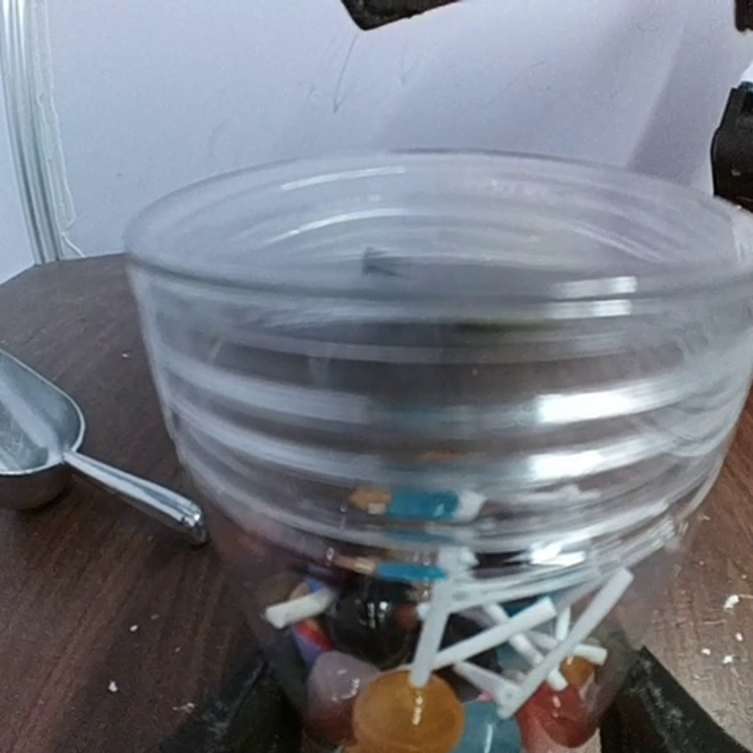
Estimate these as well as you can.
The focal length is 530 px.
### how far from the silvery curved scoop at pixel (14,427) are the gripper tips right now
20.9 cm

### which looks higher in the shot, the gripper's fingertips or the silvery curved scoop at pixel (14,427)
the silvery curved scoop at pixel (14,427)

